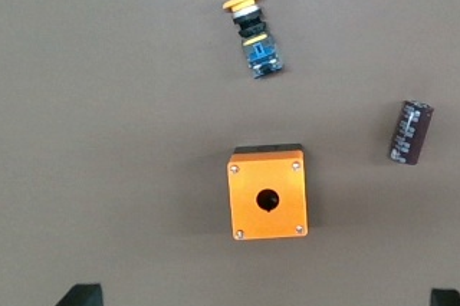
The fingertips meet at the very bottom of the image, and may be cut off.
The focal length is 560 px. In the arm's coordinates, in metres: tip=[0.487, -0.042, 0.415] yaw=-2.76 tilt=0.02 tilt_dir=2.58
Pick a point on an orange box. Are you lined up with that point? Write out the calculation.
Orange box: pixel (269, 196)
Going straight down, the gripper lands at: (289, 105)
Error right in the image ~ -0.020 m
Error up in the image ~ -0.082 m
Image right, in the arm's axes = (cos(yaw), sin(yaw)) = (cos(-2.76), sin(-2.76)) = (-0.928, -0.372)
Image up, in the arm's axes = (-sin(yaw), cos(yaw)) = (0.372, -0.928)
Move = error right * image right + error up * image up = -0.020 * (-0.928, -0.372) + (-0.082) * (0.372, -0.928) = (-0.012, 0.084) m
Target = tip + move = (0.487, -0.042) + (-0.012, 0.084) = (0.475, 0.042) m
Distance to move = sqrt((-0.012)**2 + 0.084**2) = 0.085 m
Lined up (within 0.02 m)? 0.085 >= 0.02, so no
